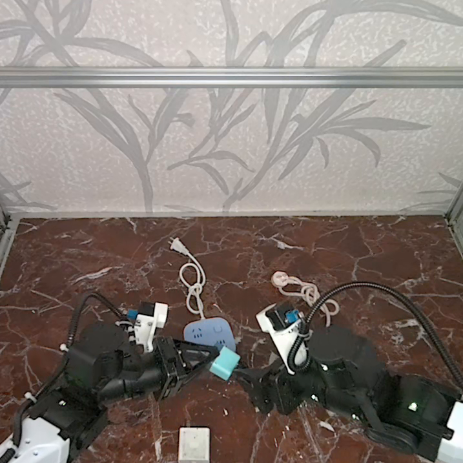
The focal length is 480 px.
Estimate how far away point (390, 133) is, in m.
1.10
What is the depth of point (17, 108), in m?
1.04
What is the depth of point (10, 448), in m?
0.52
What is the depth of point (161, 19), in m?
0.90
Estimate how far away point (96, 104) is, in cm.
103.6
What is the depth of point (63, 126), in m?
1.08
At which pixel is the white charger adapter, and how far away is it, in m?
(194, 450), 0.835 m
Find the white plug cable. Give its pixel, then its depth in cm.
(192, 276), 111.5 cm
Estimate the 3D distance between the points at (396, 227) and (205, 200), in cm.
50.0
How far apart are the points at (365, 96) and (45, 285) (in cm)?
83.6
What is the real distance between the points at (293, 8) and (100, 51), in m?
0.38
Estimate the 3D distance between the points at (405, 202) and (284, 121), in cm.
43.9
